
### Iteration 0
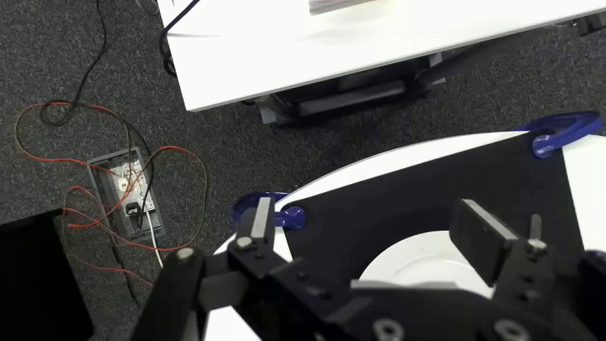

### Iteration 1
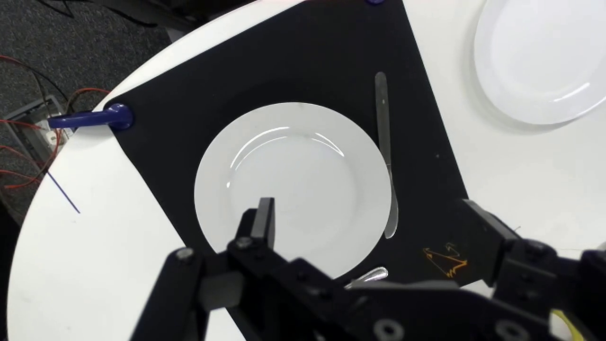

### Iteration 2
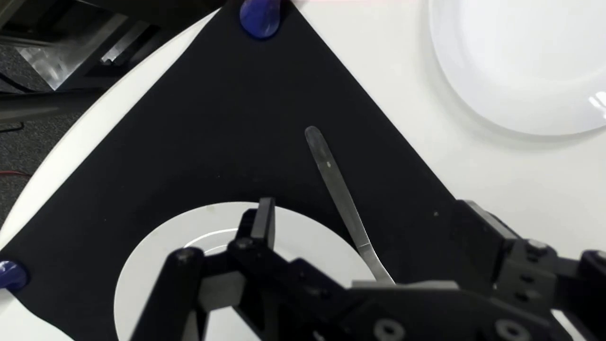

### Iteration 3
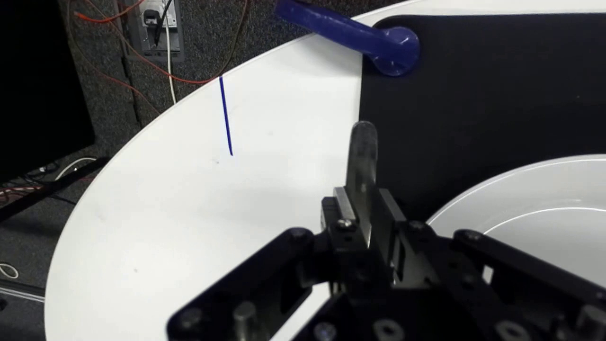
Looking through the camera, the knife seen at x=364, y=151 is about 0.162 m away.
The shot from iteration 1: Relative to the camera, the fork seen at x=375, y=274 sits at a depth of 0.458 m.
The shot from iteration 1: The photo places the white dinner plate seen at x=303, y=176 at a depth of 0.411 m.
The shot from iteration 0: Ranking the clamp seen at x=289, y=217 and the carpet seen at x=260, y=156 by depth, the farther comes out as the carpet.
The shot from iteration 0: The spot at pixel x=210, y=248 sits 1.220 m from the camera.
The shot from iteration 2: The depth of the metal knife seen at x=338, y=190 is 0.271 m.
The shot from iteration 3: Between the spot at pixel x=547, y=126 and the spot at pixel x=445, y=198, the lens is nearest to the spot at pixel x=547, y=126.
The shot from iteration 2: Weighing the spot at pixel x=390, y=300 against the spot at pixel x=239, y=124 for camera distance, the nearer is the spot at pixel x=390, y=300.
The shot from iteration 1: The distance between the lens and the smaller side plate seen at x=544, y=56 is 0.376 m.
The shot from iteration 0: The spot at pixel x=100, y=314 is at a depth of 1.264 m.
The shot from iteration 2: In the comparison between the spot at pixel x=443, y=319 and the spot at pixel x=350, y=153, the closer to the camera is the spot at pixel x=443, y=319.
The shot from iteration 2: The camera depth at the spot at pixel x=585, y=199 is 0.266 m.
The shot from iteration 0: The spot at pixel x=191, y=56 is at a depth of 0.409 m.
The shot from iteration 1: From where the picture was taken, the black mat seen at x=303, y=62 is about 0.377 m away.
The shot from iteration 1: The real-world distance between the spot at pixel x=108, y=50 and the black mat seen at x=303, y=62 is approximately 0.972 m.
